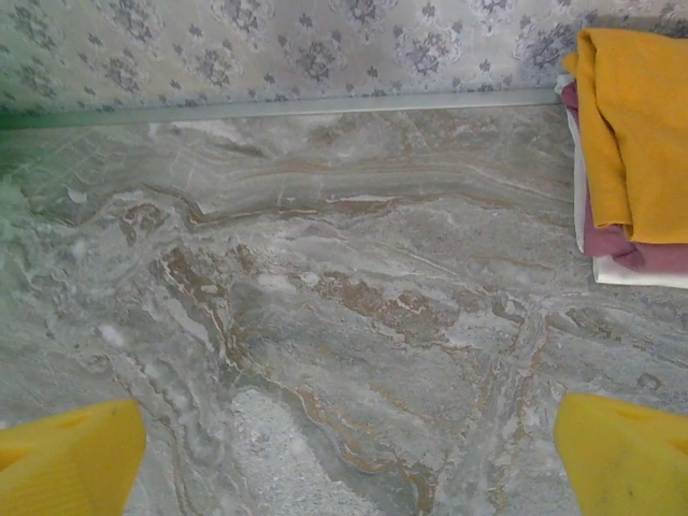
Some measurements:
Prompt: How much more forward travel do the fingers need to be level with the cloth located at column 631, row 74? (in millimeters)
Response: 298 mm.

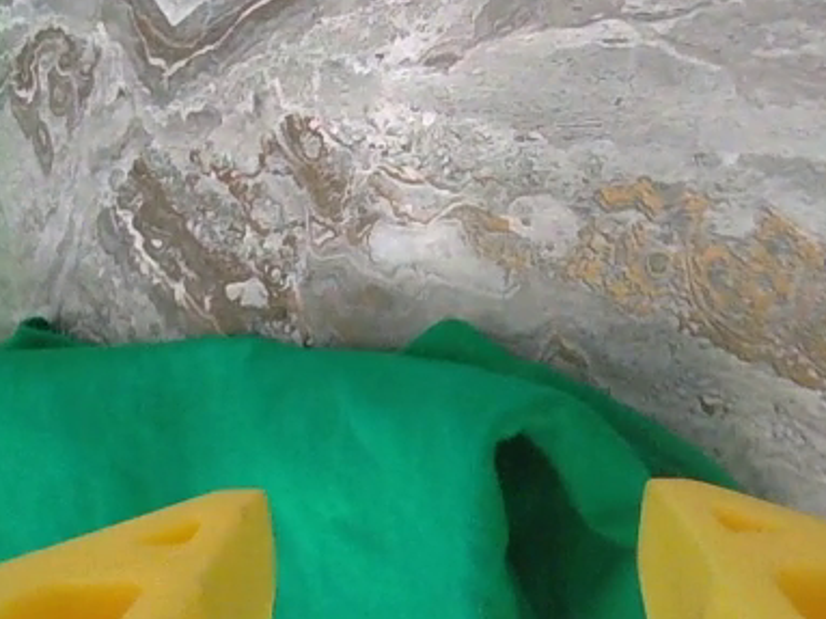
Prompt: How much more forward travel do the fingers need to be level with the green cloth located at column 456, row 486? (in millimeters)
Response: 47 mm.

